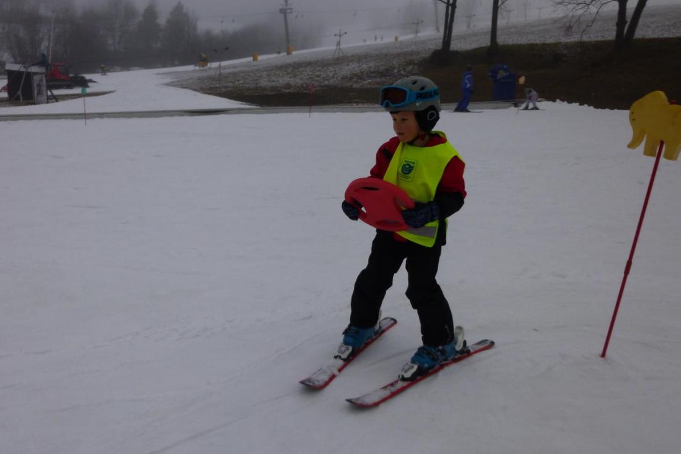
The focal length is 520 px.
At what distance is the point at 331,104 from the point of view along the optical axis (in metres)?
26.9

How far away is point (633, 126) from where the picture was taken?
12.7 ft

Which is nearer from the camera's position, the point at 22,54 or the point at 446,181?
the point at 446,181

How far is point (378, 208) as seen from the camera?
10.8 feet

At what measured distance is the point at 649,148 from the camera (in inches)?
148

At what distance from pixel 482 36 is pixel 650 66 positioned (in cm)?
2859

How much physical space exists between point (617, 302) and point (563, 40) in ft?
136

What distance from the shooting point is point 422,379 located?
3537mm

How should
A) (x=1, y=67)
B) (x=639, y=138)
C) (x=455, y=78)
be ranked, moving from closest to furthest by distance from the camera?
(x=639, y=138) → (x=455, y=78) → (x=1, y=67)

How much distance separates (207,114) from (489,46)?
22059 millimetres

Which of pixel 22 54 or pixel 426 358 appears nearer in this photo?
pixel 426 358

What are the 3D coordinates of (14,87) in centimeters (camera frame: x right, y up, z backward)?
(-1770, 757, -2757)

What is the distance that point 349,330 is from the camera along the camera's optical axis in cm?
387

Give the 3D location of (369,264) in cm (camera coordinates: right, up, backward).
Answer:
(20, -27, -373)

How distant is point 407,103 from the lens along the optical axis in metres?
3.28

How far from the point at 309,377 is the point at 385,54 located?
46223mm

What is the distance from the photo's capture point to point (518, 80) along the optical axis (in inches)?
1063

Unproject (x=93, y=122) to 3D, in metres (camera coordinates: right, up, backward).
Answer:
(-8.24, 3.49, -17.04)

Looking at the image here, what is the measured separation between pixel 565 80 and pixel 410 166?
26792mm

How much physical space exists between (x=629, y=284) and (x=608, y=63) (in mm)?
25726

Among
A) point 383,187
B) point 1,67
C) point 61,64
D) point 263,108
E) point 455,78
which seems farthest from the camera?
point 1,67

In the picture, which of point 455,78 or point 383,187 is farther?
point 455,78

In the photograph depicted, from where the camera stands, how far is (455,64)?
3494 cm
